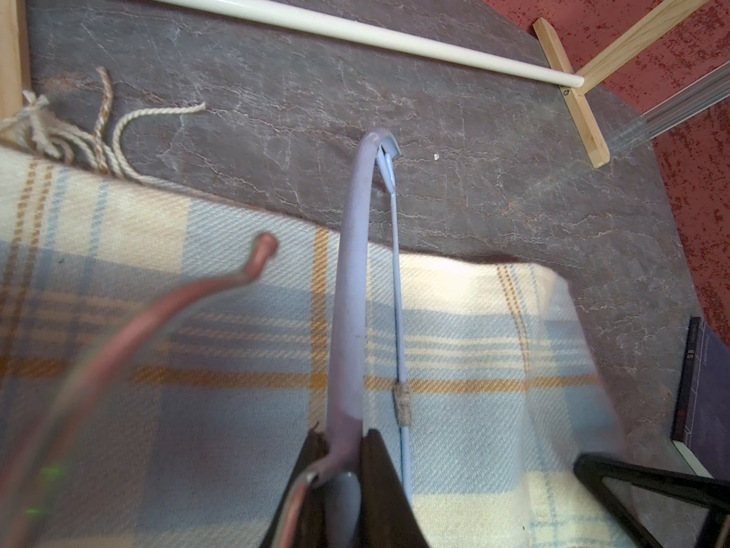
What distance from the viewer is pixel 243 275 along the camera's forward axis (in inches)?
6.33

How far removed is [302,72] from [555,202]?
30.2 cm

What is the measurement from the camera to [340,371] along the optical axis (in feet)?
0.316

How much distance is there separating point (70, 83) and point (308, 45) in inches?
6.77

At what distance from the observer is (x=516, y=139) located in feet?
1.201

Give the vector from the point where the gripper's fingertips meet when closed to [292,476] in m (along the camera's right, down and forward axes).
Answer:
(-0.011, -0.002, -0.019)

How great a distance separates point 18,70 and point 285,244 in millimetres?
159

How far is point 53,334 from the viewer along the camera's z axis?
119 millimetres

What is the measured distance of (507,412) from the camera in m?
0.215

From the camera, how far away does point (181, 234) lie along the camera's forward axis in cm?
15.1

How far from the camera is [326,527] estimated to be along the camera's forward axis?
0.070 m

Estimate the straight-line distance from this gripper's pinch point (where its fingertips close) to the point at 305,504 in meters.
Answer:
0.030

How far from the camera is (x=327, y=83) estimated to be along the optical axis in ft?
0.838

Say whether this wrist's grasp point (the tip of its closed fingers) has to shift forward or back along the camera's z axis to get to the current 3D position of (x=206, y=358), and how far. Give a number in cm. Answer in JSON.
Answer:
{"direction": "forward", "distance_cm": 4.9}

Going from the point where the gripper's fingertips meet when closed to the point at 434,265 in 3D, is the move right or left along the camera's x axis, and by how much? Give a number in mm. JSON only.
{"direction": "right", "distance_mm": 57}

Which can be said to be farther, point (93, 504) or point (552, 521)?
point (552, 521)

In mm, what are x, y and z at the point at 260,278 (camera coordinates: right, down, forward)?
(-58, 2, 165)

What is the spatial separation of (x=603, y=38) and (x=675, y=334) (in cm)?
41.3

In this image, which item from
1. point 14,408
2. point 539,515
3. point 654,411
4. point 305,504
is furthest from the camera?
point 654,411

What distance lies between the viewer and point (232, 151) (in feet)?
0.655

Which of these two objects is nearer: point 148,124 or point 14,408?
point 14,408

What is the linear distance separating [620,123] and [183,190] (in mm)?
640

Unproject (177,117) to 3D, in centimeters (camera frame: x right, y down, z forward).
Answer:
(-12.1, -9.4, 18.8)

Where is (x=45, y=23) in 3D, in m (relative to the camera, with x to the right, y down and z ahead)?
(-0.188, -0.138, 0.165)

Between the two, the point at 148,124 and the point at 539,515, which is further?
the point at 539,515

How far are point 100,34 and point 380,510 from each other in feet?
0.908

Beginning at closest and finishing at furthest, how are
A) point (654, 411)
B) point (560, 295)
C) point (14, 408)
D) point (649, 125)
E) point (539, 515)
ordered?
point (14, 408) → point (539, 515) → point (560, 295) → point (654, 411) → point (649, 125)
